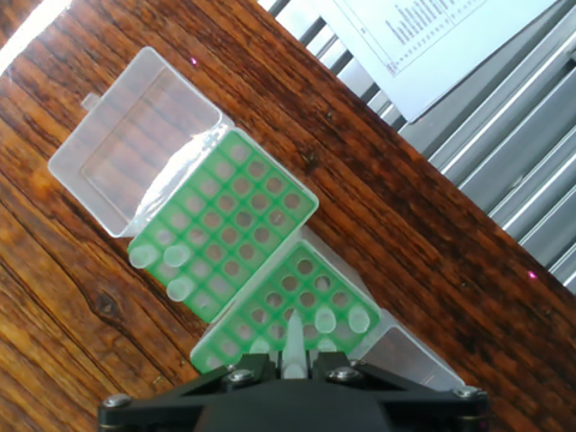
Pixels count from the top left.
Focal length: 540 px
Operator: distance camera the spot at x=63, y=287
(A) 55.5 cm (B) 229.1 cm (C) 112.7 cm (D) 465.6 cm
Robot: A
Operator: distance camera the spot at x=119, y=198
(A) 11.2 cm (B) 24.2 cm (C) 52.7 cm (D) 5.1 cm
Robot: C
Operator: distance camera the spot at x=468, y=268
(A) 32.7 cm (B) 52.5 cm
Robot: B
Operator: distance camera the spot at x=312, y=115
(A) 542.3 cm (B) 113.9 cm (C) 52.2 cm (D) 248.6 cm
Robot: C
Operator: distance camera the spot at x=282, y=35
(A) 239.4 cm (B) 51.8 cm (C) 143.7 cm (D) 86.2 cm
Robot: B
Operator: distance camera the spot at x=531, y=324
(A) 52.5 cm (B) 99.7 cm
Robot: A
